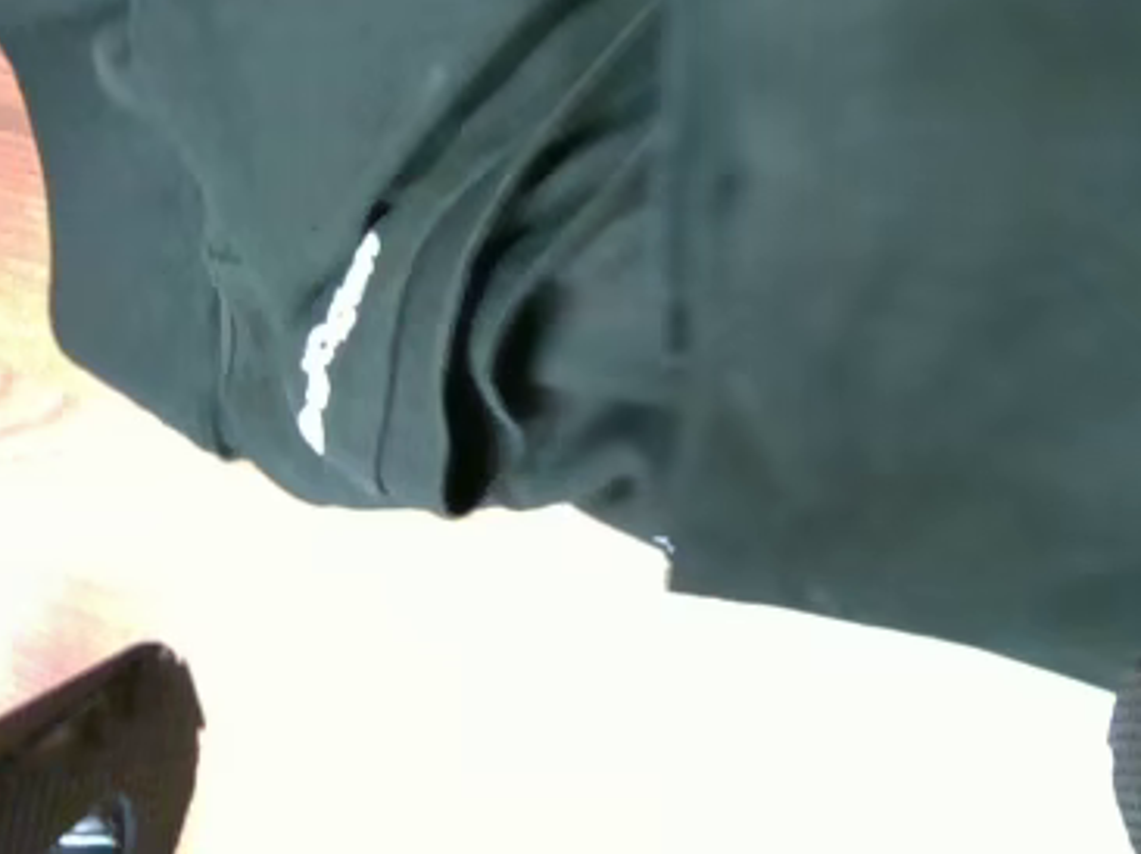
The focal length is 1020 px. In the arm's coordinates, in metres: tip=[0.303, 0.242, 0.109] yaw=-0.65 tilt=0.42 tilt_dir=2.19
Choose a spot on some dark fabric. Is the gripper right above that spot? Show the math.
Dark fabric: pixel (921, 356)
Spot straight below the gripper: (862, 393)
Offset right in the image ≈ 0.009 m
Offset up in the image ≈ 0.007 m
Image right, in the arm's axes = (cos(yaw), sin(yaw)) = (cos(-0.65), sin(-0.65)) = (0.796, -0.605)
Image up, in the arm's axes = (-sin(yaw), cos(yaw)) = (0.605, 0.796)
Move = offset right × image right + offset up × image up = 0.009 × (0.796, -0.605) + 0.007 × (0.605, 0.796) = (0.011, 0.000) m
Target = tip + move = (0.303, 0.242) + (0.011, 0.000) = (0.314, 0.242) m
Distance to move = √(0.011² + 0.000²) = 0.011 m
Lined up (within 0.02 m)? 0.011 < 0.02, so yes
